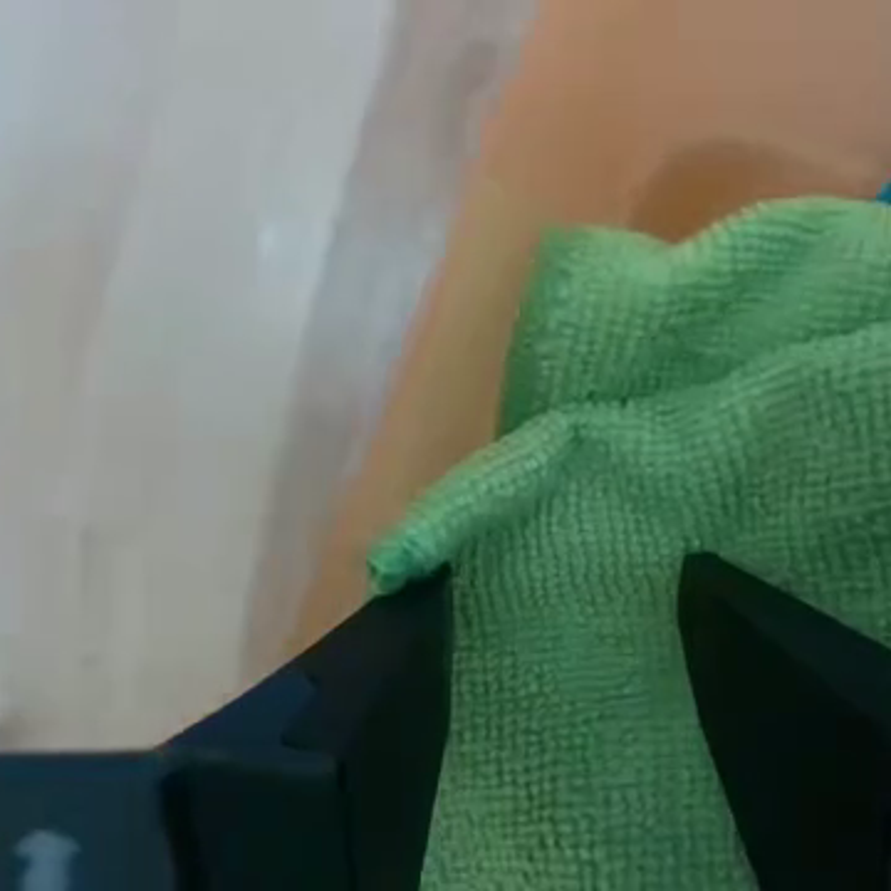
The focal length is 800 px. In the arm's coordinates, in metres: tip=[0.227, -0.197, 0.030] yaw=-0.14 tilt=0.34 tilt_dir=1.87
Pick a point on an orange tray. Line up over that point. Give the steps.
Orange tray: at (679, 124)
Where the gripper would land: (561, 593)
Offset right in the image ≈ 0.019 m
Offset up in the image ≈ 0.076 m
Image right, in the arm's axes = (cos(yaw), sin(yaw)) = (cos(-0.14), sin(-0.14)) = (0.990, -0.140)
Image up, in the arm's axes = (-sin(yaw), cos(yaw)) = (0.140, 0.990)
Move = offset right × image right + offset up × image up = 0.019 × (0.990, -0.140) + 0.076 × (0.140, 0.990) = (0.029, 0.073) m
Target = tip + move = (0.227, -0.197) + (0.029, 0.073) = (0.256, -0.124) m
Length of the move = √(0.029² + 0.073²) = 0.079 m
Lined up already (within 0.02 m)? 0.079 ≥ 0.02, so no
